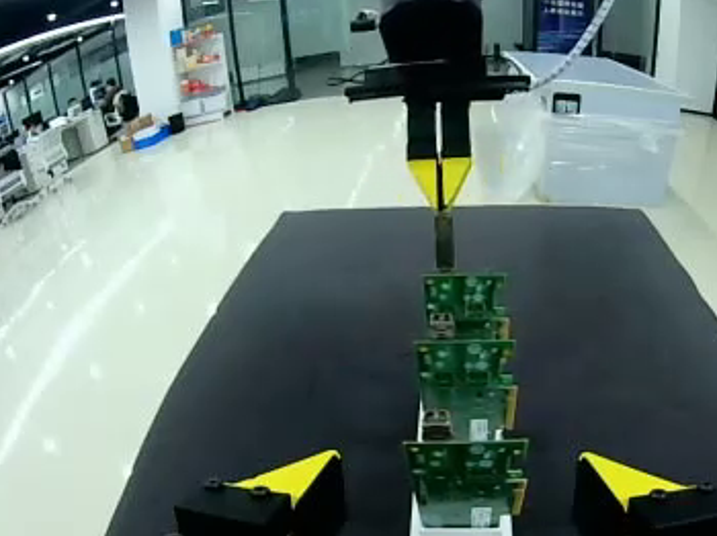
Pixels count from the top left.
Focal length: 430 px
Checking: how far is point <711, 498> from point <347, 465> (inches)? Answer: Just about 13.6 inches.
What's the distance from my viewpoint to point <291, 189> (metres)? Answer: Approximately 3.070 metres.
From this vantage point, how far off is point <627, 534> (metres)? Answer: I'd estimate 0.063 metres.
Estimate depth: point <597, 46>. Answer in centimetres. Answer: The depth is 419.6 centimetres.
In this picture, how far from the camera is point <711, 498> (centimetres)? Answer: Point <711, 498> sits about 5.8 centimetres away.
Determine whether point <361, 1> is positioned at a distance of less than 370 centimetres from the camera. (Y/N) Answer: N
